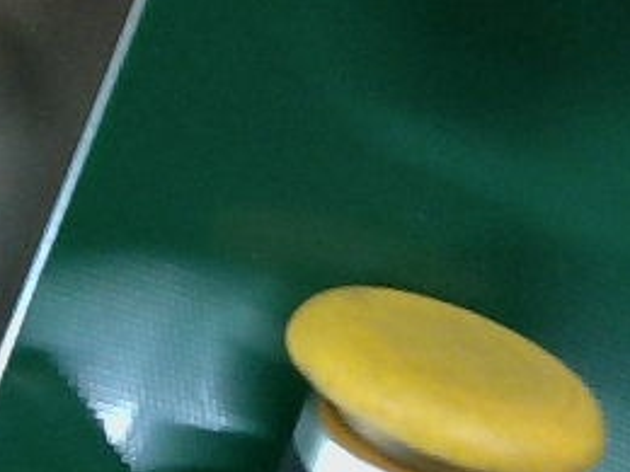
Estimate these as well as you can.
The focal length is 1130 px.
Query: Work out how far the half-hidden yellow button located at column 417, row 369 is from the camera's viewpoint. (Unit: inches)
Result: Estimated at 5.1 inches.
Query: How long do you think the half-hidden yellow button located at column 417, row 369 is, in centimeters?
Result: 3.9 centimeters end to end.
